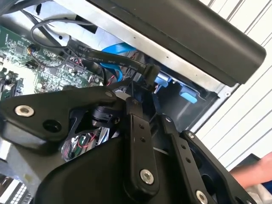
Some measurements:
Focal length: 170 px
Input: Does the gap between the lens and point (105, 163) exceed 5 centimeters?
Output: Yes
Input: How far would I have to move to get from point (262, 165) to point (67, 132) in a straight line?
Output: ~68.8 centimeters
Input: What is the distance between point (193, 130) and point (53, 98), measured point to point?
Output: ~13.0 centimeters
Input: So how far away from us is point (197, 119) in this picture?
Output: ~16.1 centimeters
